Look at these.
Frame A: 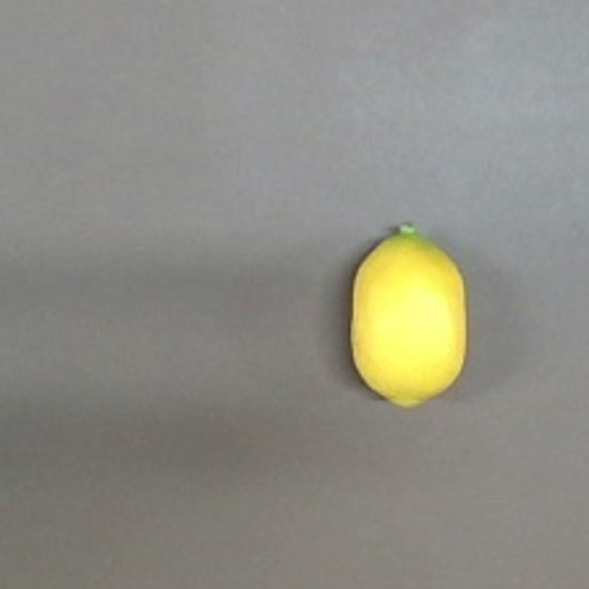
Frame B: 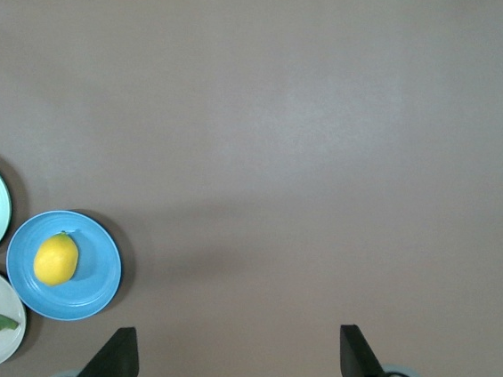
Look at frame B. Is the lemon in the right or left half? Left
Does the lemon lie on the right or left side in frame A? Right
